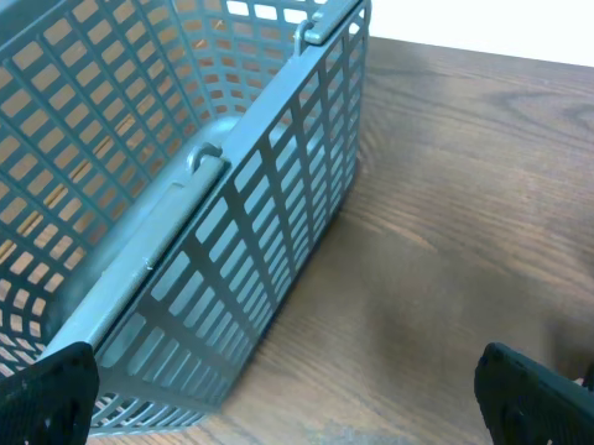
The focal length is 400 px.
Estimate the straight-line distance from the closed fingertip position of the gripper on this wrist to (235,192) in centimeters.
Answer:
13.8

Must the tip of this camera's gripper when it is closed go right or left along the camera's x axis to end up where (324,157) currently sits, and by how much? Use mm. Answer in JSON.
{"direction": "right", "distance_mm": 26}

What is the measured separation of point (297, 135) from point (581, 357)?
1.050 feet

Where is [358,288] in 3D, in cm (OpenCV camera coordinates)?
(6.4, 6.9, 42.5)

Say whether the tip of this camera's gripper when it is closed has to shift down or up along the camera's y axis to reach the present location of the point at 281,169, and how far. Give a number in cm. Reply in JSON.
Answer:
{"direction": "up", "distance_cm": 6.8}

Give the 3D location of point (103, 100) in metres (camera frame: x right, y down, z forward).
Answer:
(-0.204, -0.129, 0.415)

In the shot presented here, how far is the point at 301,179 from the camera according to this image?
0.975 ft

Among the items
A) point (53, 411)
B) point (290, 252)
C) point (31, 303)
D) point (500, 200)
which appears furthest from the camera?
point (500, 200)

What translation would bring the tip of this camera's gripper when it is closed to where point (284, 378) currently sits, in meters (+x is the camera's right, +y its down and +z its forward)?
(-0.009, 0.117, 0.292)

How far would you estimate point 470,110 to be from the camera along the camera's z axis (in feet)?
1.761

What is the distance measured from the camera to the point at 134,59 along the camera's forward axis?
432 millimetres

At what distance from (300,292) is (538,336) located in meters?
0.229

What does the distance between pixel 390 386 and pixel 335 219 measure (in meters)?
0.191

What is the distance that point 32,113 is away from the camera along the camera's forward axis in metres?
0.356

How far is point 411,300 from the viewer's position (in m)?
0.409

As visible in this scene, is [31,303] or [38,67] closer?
[38,67]

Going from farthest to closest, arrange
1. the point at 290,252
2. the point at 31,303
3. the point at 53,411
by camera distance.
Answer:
1. the point at 31,303
2. the point at 290,252
3. the point at 53,411

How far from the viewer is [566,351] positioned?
0.363m

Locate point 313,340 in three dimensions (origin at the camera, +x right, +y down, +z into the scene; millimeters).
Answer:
(16, 118, 403)

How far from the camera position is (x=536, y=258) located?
1.355 ft

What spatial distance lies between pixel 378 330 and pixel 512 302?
0.133 meters

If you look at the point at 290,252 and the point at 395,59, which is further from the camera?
the point at 395,59

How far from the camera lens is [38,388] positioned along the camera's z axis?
0.076m

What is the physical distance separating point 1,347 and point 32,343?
6.1 centimetres

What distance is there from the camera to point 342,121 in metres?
0.334

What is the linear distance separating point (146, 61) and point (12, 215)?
0.216 metres
